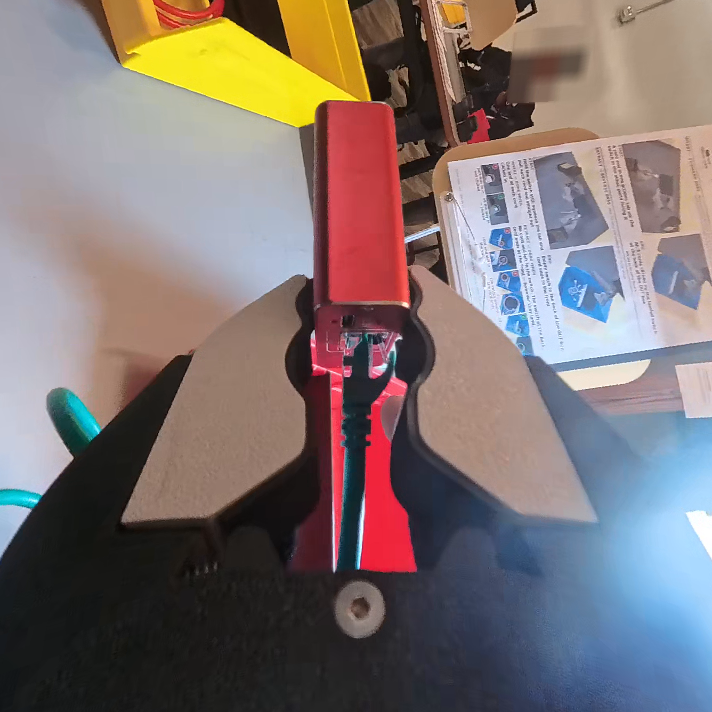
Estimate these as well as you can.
Prompt: Let me know how far beyond the red switch at (355, 206) the red bin at (380, 516) sits along the viewing direction. A rough figure will do. Reply in plain English.
Response: With the red switch at (355, 206) set to zero depth, the red bin at (380, 516) sits at 38 centimetres.

Prompt: Depth to point (693, 488), please. A rough figure will do. Reply in plain English.
Response: The picture puts point (693, 488) at a depth of 56 centimetres.

Prompt: Which of these two is further from the camera: the white table at (14, 211), the wooden board at (459, 156)? Reply in plain English.
Response: Of the white table at (14, 211) and the wooden board at (459, 156), the one farther from the camera is the wooden board.

Prompt: How far would I have to move to get from the wooden board at (459, 156) to the white table at (14, 211) in a straight line? A rough figure will do. Reply in plain English.
Response: The white table at (14, 211) lies at a distance from the wooden board at (459, 156) of about 49 centimetres.

Prompt: Distance from camera: which is greater, point (539, 495) or point (336, 325)? Reply in plain English.
Response: Ranking point (539, 495) and point (336, 325) by depth, the farther comes out as point (336, 325).

